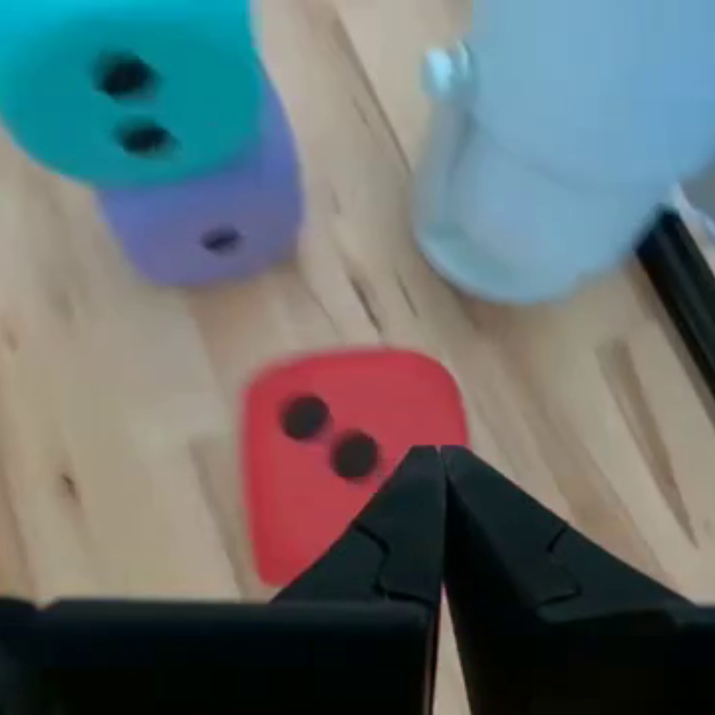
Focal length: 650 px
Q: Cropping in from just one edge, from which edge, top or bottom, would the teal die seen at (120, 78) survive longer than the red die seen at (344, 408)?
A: Bottom
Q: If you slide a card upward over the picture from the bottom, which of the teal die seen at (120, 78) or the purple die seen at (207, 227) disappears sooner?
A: The purple die
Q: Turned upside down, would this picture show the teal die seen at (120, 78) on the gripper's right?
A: Yes
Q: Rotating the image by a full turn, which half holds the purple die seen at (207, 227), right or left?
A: Left
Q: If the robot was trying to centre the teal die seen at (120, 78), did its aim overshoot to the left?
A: No
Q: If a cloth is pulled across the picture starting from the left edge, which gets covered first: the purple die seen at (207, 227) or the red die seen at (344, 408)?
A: The purple die
